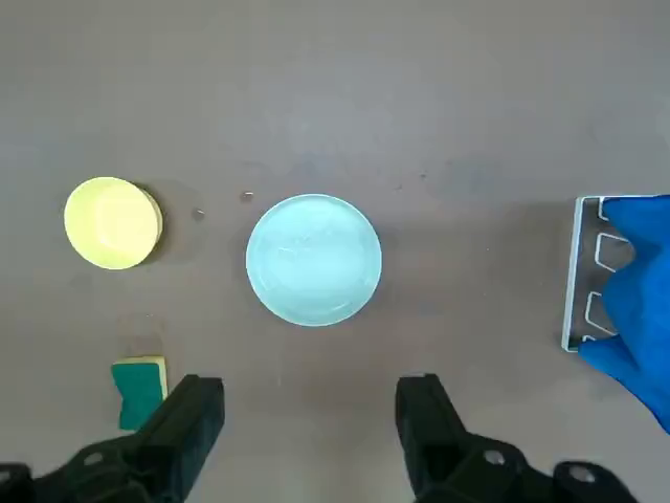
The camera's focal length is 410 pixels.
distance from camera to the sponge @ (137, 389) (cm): 57.8
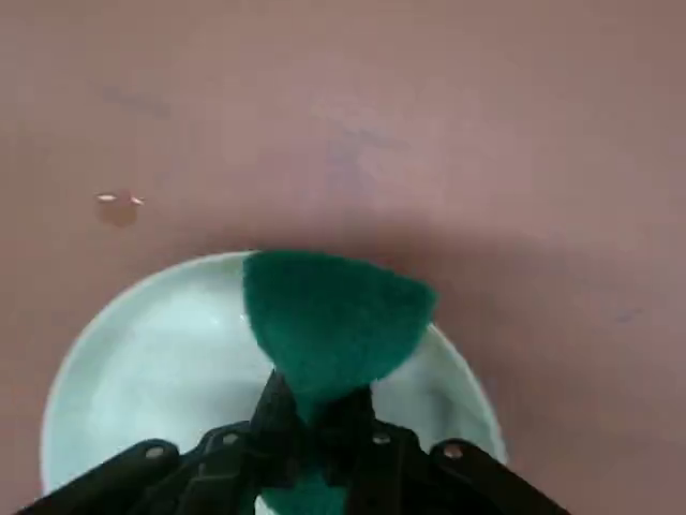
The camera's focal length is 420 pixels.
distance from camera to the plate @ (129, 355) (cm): 17.3
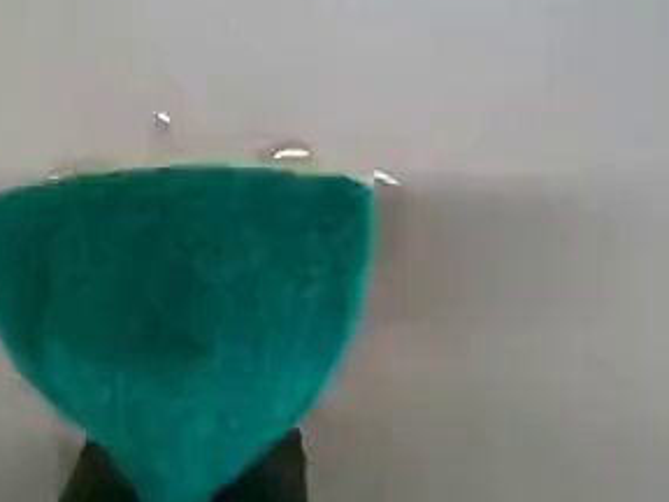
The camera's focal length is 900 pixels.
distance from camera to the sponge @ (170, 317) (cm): 13.2
